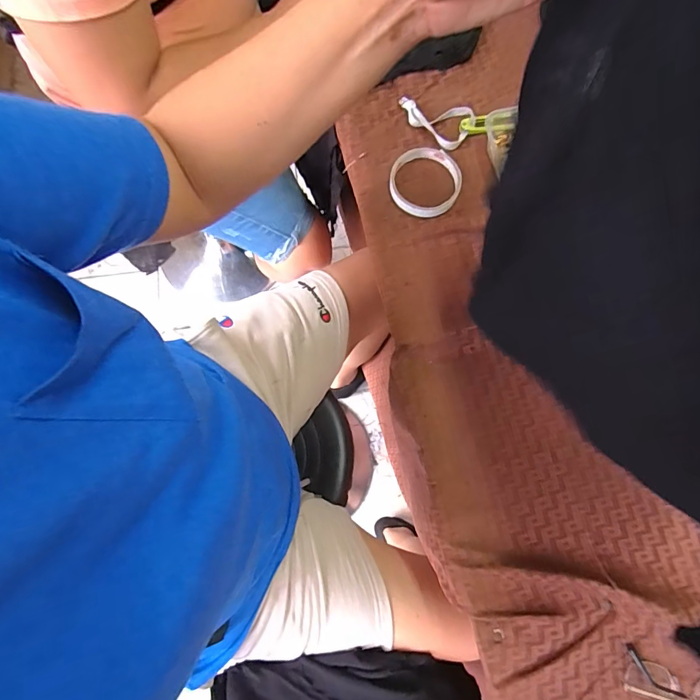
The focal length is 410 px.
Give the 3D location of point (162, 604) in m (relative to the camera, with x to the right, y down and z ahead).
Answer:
(-0.114, 0.157, 0.247)

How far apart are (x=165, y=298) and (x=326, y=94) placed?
3.621 ft

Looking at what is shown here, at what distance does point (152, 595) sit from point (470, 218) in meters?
0.474

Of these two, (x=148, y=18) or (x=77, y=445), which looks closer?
(x=77, y=445)

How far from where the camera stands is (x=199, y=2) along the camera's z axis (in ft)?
1.807

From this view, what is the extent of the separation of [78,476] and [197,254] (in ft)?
3.425

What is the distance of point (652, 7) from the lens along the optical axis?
216mm

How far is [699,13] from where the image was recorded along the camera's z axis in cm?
19.9

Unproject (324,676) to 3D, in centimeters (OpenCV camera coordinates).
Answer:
(-3.0, 40.5, 47.8)

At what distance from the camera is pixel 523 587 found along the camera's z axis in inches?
16.06

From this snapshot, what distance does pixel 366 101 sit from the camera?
0.541 m

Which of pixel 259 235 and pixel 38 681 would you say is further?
pixel 259 235

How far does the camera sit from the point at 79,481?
0.231 meters

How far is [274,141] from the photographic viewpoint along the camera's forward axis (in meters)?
0.320

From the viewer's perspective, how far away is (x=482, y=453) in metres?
0.445

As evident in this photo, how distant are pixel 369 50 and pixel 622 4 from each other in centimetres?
14.2

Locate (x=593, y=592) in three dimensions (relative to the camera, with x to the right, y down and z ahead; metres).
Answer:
(0.254, 0.254, 0.394)

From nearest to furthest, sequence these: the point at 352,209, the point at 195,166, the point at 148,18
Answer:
the point at 195,166, the point at 148,18, the point at 352,209

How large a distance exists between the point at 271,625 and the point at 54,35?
2.142 ft

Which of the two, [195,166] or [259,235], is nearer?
[195,166]

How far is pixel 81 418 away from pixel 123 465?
0.037m

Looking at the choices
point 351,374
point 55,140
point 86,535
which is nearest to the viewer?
point 86,535

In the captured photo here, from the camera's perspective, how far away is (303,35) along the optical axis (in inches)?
10.79
